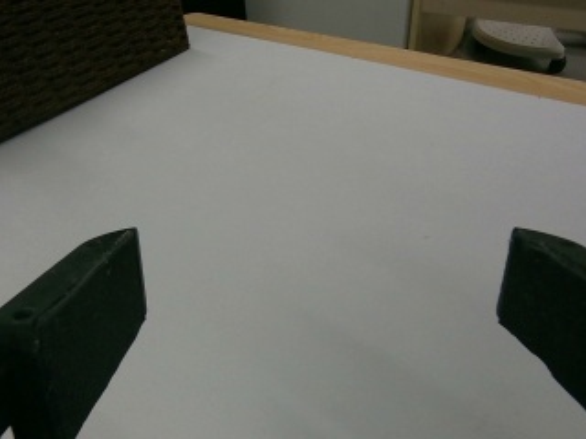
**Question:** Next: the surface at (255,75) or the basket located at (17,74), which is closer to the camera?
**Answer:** the basket located at (17,74)

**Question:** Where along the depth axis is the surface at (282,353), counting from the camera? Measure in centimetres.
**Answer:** 21.0 cm

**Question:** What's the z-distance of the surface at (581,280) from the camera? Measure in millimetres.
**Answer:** 72 mm

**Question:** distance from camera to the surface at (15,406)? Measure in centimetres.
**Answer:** 6.2 cm

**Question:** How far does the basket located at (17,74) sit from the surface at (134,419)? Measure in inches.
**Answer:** 14.2 in

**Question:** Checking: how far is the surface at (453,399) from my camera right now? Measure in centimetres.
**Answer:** 18.6 cm

